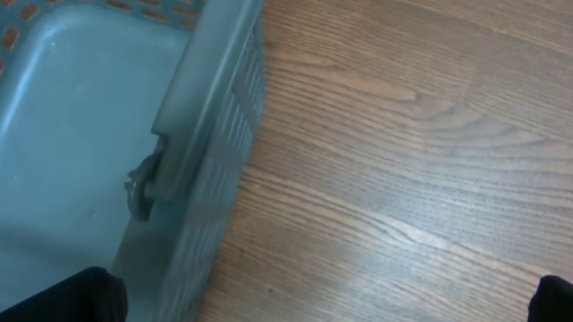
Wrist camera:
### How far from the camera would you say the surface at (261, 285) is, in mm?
around 394 mm

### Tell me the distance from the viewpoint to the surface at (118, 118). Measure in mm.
around 403 mm

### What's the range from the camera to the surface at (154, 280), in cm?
around 16.1 cm

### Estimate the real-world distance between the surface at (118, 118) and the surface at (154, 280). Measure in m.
around 0.277 m

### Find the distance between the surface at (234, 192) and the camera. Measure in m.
around 0.397 m

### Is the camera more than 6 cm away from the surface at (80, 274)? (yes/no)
yes

